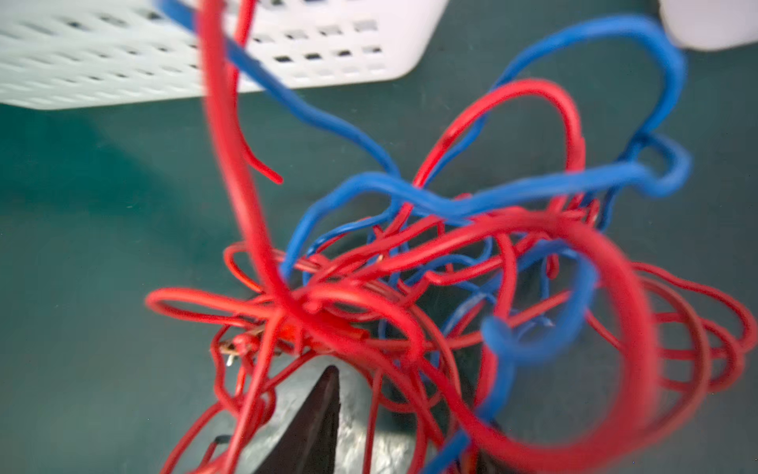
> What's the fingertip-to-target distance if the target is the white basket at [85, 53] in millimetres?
Distance from the fingertips to the white basket at [85, 53]: 148 millimeters.
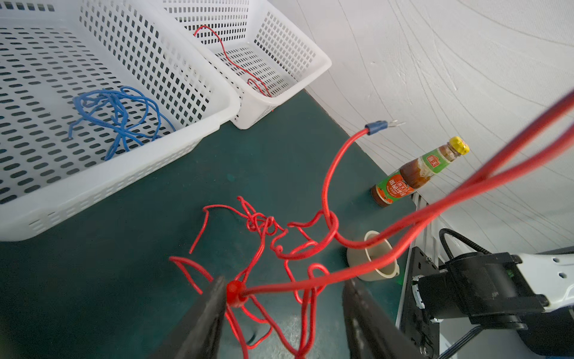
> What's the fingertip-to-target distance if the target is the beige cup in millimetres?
Distance from the fingertips to the beige cup: 258 millimeters.
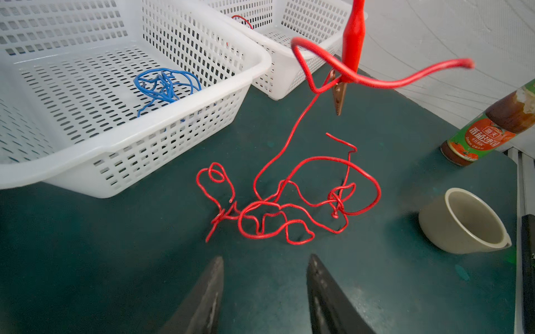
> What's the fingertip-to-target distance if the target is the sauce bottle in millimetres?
Distance from the fingertips to the sauce bottle: 418 millimeters.
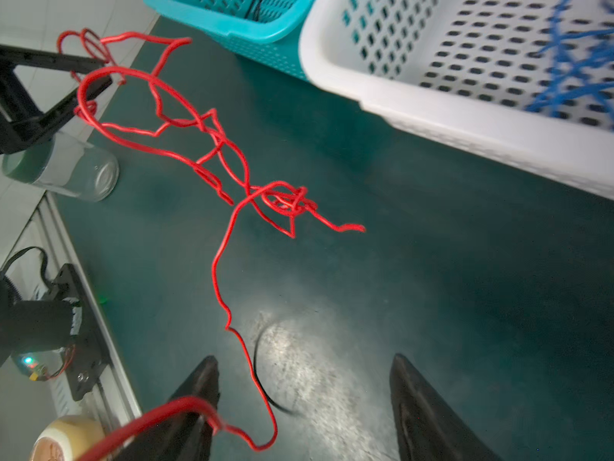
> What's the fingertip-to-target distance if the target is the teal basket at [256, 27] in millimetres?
Distance from the fingertips to the teal basket at [256, 27]: 210 millimeters.
